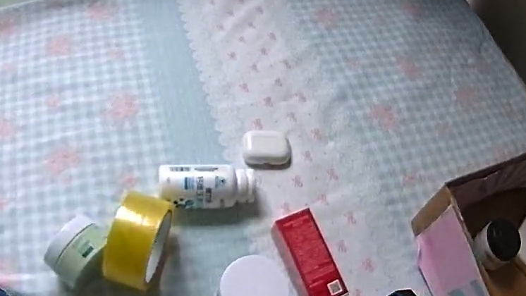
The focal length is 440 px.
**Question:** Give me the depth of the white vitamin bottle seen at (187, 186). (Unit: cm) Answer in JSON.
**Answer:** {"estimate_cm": 46.6}

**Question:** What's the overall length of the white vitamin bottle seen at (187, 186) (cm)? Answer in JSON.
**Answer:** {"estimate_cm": 10.6}

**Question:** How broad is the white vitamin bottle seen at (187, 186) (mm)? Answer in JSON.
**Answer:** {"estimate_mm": 48}

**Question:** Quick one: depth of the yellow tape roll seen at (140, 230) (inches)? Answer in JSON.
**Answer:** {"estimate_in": 15.5}

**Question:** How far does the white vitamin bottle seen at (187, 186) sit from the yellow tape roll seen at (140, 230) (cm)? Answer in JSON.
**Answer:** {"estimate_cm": 9.2}

